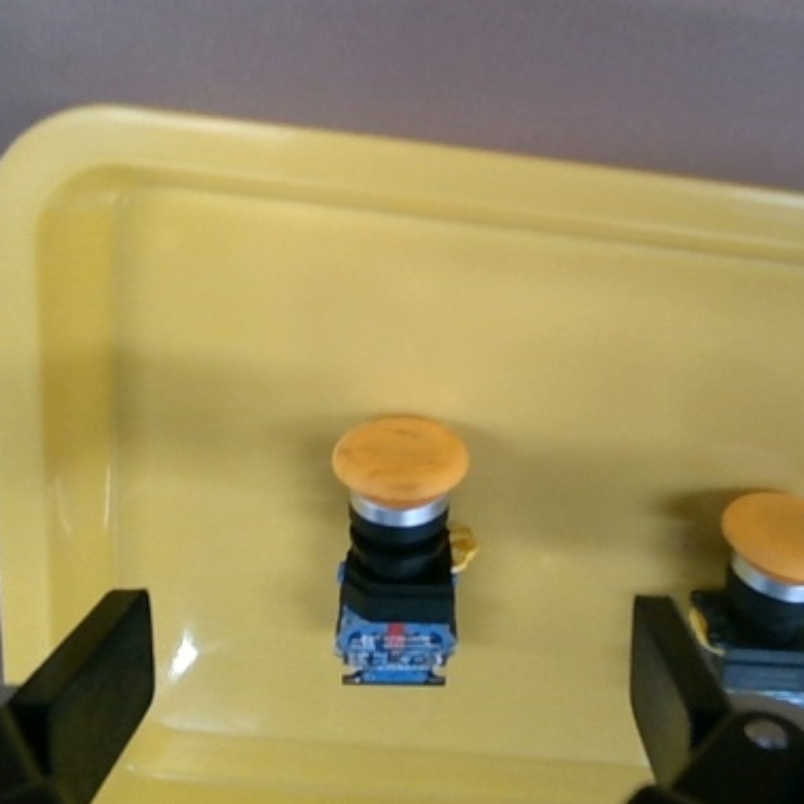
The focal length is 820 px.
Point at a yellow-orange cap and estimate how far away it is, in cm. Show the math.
Position in the image: (399, 461)
Endpoints: (334, 462), (467, 462)
Size in the image = 467 − 334 = 133 px
Physical size ≈ 3.8 cm
Depth = focal length × physical size ÷ size in the image = 820 × 3.8 ÷ 133 = 23.4 cm
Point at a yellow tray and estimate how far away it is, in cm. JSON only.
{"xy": [645, 346], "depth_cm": 24.8}
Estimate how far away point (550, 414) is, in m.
0.255
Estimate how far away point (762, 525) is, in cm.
24.9
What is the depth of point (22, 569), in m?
0.236
